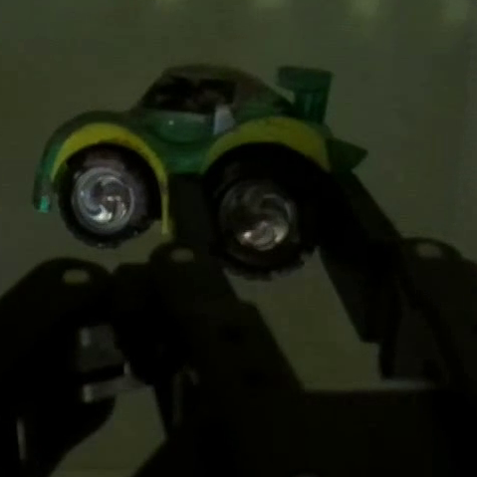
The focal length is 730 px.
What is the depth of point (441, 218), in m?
0.349
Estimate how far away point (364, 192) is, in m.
0.153
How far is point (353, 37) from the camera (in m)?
0.335
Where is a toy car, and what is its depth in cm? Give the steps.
Pixel: (215, 127)
Endpoints: (54, 133), (322, 177)
Size in the image = sqrt((322 - 54)^2 + (177 - 133)^2) = 272 px
Physical size: about 6.6 cm
Distance from the camera = focal length * physical size / size in the image = 730 * 6.6 / 272 = 17.7 cm
